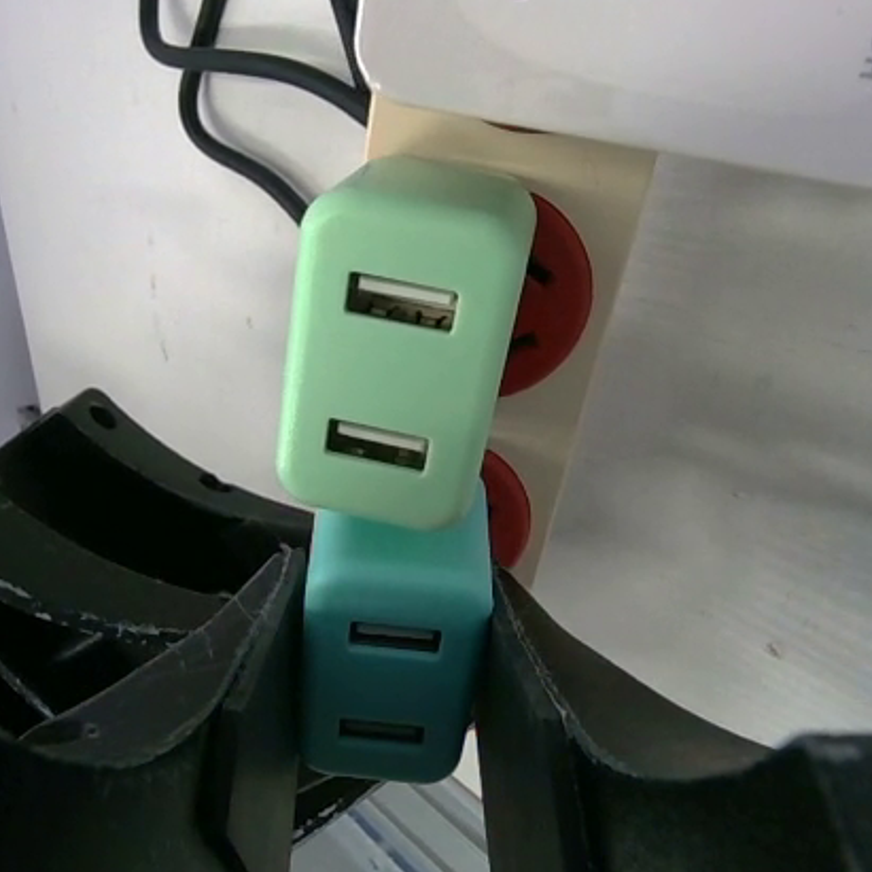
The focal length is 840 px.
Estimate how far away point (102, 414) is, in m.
0.210
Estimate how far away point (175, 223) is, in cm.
36.9
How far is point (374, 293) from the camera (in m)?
0.095
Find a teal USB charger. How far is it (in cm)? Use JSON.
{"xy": [412, 257], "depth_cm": 9.2}
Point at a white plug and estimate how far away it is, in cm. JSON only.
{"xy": [817, 66], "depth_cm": 8.0}
